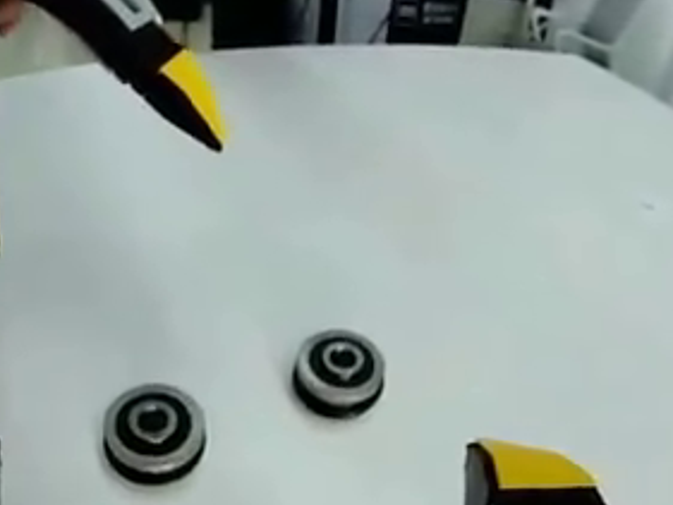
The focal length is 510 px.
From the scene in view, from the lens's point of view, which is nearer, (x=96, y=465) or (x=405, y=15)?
(x=96, y=465)

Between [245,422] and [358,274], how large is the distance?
0.13m

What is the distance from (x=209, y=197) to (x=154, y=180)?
0.152ft

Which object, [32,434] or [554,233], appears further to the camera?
[554,233]

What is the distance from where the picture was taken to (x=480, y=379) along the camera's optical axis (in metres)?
0.26

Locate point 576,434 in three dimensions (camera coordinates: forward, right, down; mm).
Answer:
(241, 133, 99)

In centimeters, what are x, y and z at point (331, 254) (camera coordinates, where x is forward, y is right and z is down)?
(32.3, -0.3, 0.2)

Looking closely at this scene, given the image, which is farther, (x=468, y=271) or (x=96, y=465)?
(x=468, y=271)

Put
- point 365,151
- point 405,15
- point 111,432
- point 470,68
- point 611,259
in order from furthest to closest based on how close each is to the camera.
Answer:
point 405,15, point 470,68, point 365,151, point 611,259, point 111,432

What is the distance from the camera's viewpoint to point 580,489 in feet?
0.29

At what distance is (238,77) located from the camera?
549 mm

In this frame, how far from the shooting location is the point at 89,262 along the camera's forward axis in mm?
275

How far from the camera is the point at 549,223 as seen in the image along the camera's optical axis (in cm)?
40.4

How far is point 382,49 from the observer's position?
2.420ft

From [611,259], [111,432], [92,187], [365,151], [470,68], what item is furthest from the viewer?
[470,68]

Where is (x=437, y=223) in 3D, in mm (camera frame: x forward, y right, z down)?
(373, 75, -20)

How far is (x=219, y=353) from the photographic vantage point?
246 mm

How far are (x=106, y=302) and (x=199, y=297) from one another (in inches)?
2.05

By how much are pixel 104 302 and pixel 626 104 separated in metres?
0.90

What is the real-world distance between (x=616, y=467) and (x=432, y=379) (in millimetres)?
119

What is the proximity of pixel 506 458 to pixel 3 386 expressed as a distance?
8.45 inches

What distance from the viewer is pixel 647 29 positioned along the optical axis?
173.6 centimetres

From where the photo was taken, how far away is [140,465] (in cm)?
17.3
